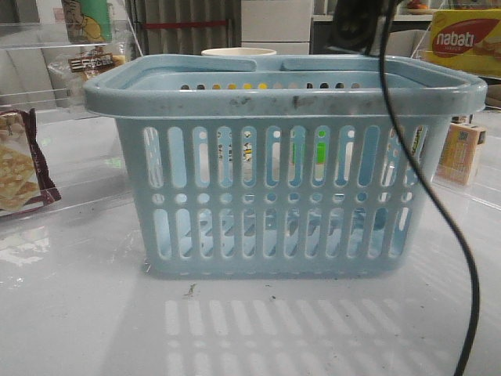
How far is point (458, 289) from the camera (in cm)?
35.5
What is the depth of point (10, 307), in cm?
33.5
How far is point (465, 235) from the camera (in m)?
0.435
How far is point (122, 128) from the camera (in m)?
0.305
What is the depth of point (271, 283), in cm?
36.5
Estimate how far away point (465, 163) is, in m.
0.535
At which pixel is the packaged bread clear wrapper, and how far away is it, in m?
(69, 66), 0.546 m
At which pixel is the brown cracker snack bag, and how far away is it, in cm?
(26, 185), 47.2 cm
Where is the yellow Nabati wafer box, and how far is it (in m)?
(470, 40), 0.584 m
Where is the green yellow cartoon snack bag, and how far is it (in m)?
(86, 21), 0.585 m
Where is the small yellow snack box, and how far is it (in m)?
(457, 157), 0.539 m
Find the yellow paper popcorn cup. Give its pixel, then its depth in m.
(220, 52), 0.667 m
